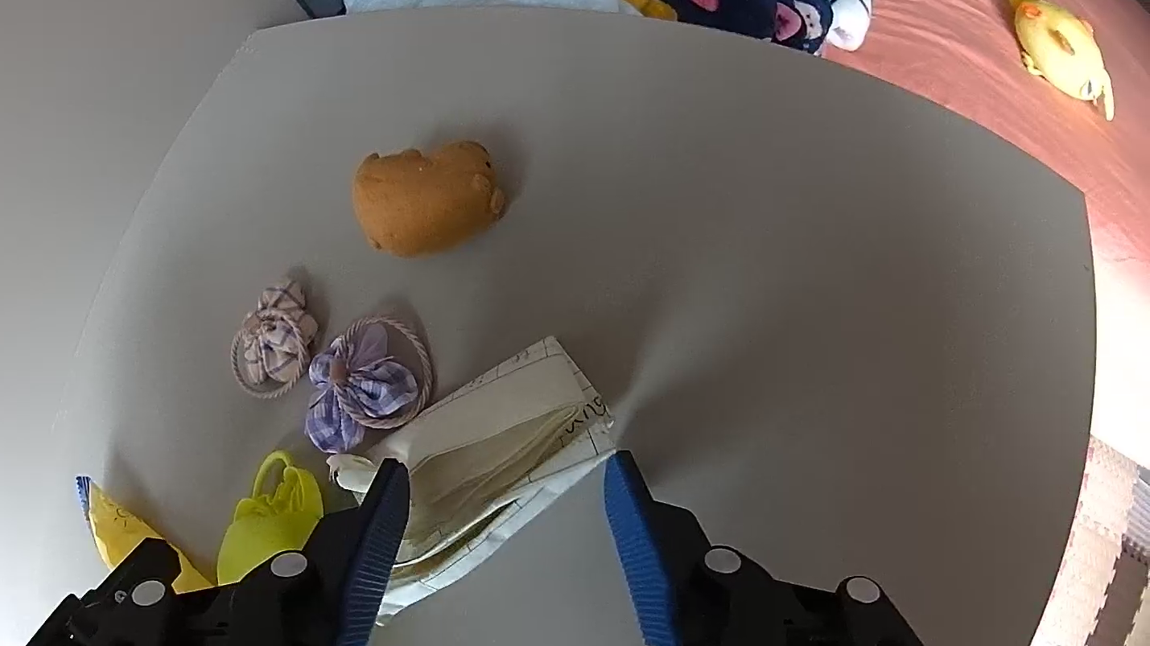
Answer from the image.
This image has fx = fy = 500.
Tell me how long the yellow plush at pixel (418,204) is, end to end.
1. 0.9 inches
2. 0.5 inches
3. 0.2 inches
4. 1.8 inches
4.
